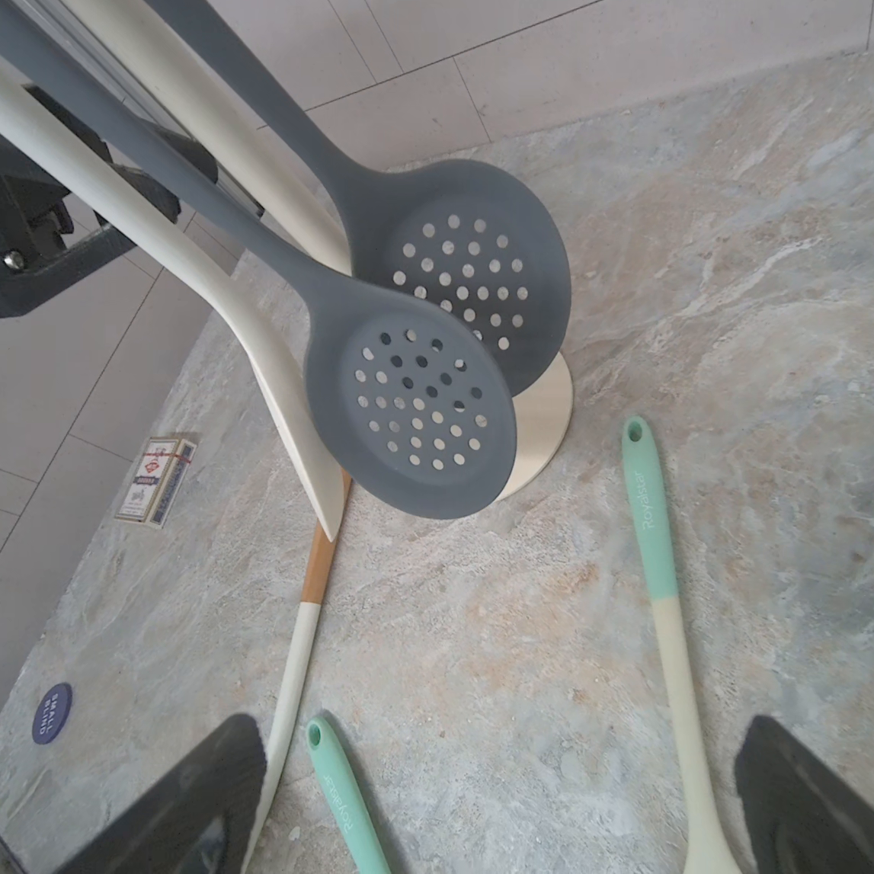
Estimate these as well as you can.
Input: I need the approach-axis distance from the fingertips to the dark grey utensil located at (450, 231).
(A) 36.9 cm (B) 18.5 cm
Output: (B)
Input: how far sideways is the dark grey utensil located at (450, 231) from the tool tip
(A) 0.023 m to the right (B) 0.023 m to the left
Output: (B)
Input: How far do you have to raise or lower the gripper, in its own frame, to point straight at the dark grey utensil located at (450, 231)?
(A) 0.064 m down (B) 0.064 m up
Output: (B)
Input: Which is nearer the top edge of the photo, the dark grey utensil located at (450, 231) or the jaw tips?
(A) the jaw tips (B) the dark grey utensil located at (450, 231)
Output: (B)
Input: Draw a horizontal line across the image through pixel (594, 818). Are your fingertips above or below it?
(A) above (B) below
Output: (A)
